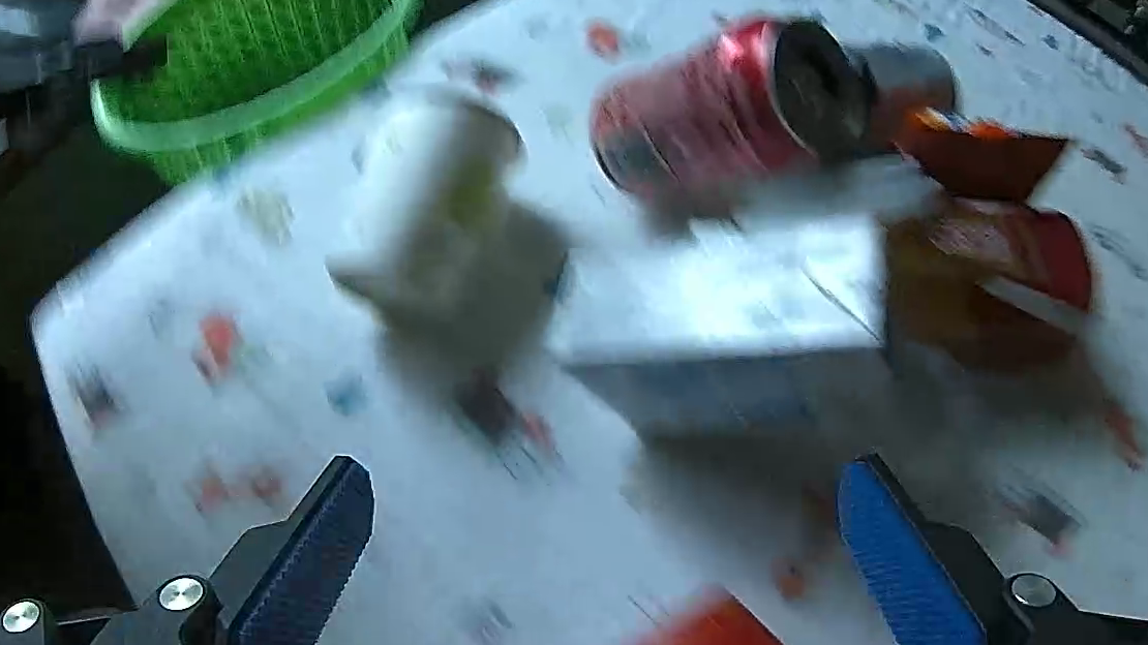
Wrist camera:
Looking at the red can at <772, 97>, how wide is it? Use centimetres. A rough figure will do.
5 cm.
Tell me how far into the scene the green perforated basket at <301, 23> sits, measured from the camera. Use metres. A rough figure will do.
0.51 m.
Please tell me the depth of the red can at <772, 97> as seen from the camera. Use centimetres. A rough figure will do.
20 cm.
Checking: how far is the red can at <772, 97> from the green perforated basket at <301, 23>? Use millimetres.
487 mm.
